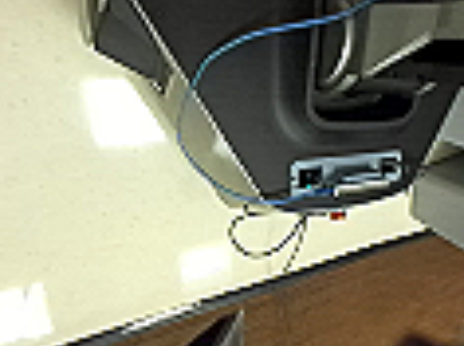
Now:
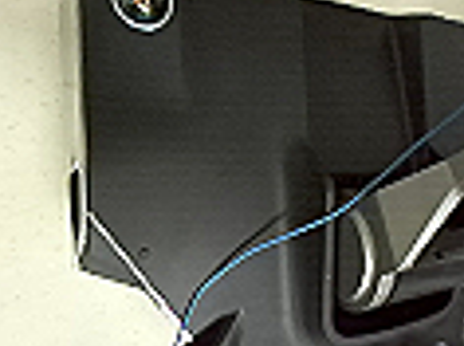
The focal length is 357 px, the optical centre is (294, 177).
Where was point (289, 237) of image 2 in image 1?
[286, 30]
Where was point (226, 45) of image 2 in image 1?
out of view
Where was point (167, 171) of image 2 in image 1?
out of view
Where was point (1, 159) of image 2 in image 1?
out of view
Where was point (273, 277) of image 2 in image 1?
[266, 62]
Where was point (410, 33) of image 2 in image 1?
out of view
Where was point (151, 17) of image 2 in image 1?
out of view
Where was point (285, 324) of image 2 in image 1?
[274, 104]
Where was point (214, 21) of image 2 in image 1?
out of view
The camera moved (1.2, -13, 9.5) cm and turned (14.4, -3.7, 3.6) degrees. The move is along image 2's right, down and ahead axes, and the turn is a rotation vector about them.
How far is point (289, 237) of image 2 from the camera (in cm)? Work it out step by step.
Match in image 1: (286, 30)
Lens distortion: small
Corrected for the turn = (286, 30) rotated by (-14.4, 3.7, -3.6) degrees = (303, 127)
Shift in y = 127 - 237 = -110 px
Pixels from centre = 127 - 177 = -50 px
Depth = (focal length * move down - pixels from centre * move ahead) / shift = (357 * (-13) - (-50) * 9.5) / (-110) = (-4641 - (-475)) / (-110) = -4166 / (-110) = 37.9 cm
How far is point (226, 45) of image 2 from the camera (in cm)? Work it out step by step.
Match in image 1: out of view, so can't triangulate
Estimated depth: about 36.5 cm
